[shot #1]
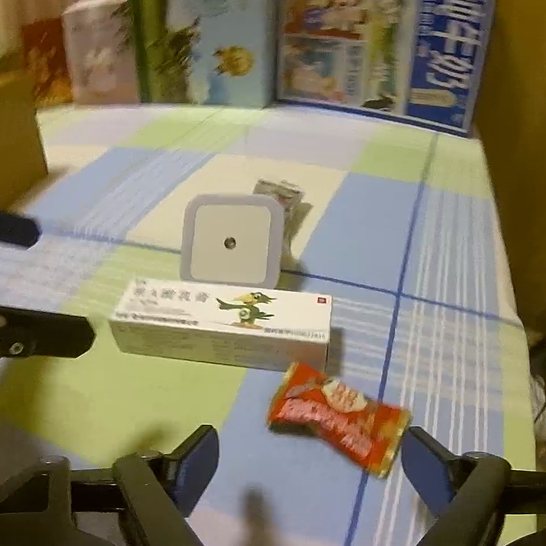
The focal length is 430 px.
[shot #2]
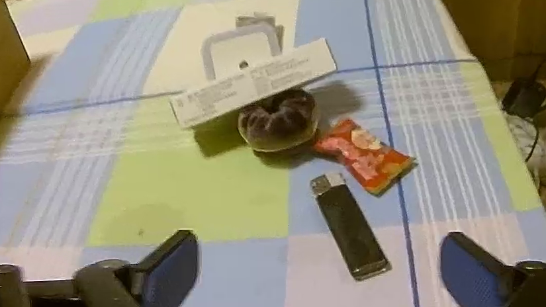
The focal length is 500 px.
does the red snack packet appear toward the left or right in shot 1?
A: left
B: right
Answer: B
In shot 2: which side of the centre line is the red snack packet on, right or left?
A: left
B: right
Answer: B
